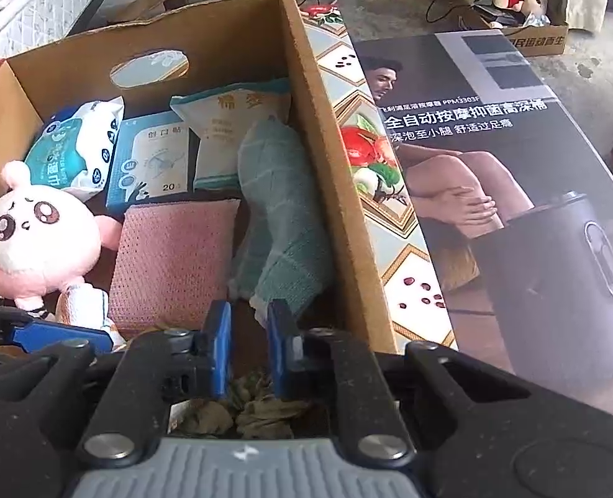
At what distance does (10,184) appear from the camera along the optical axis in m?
0.32

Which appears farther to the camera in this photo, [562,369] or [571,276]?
[571,276]

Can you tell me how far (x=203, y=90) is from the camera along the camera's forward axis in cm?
43.3

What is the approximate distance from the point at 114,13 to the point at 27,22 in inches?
27.30

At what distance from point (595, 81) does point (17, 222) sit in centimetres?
151.7

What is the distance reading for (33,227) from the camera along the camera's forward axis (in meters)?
0.28

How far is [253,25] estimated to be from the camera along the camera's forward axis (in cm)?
38.6

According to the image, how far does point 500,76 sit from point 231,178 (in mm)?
395

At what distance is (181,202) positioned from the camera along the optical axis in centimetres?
33.6

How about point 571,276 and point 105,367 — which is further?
point 571,276

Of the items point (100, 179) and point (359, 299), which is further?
point (100, 179)

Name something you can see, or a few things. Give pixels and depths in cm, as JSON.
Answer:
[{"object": "crumpled green patterned cloth", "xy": [258, 407], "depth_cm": 24.5}, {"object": "large printed carton", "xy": [519, 208], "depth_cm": 41.0}]

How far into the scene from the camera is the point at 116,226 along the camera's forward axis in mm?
337

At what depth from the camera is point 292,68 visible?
1.180 ft

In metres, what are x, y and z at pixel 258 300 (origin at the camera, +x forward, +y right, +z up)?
(0.235, -0.024, -0.026)

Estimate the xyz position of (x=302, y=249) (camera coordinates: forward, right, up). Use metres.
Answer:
(0.240, -0.002, 0.000)

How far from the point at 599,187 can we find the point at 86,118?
1.686 ft

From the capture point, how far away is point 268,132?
33.7 centimetres
